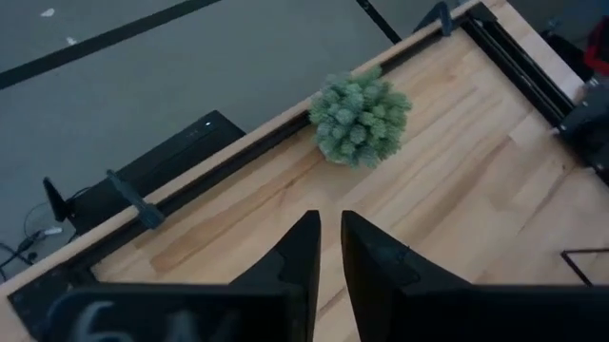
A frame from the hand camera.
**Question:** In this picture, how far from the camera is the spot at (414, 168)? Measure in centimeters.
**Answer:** 56 cm

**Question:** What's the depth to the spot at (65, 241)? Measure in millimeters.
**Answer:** 1116 mm

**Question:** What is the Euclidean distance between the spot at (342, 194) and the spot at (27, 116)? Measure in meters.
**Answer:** 1.41 m

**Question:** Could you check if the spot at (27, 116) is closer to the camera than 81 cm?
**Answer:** no

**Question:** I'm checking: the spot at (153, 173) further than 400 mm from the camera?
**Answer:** yes

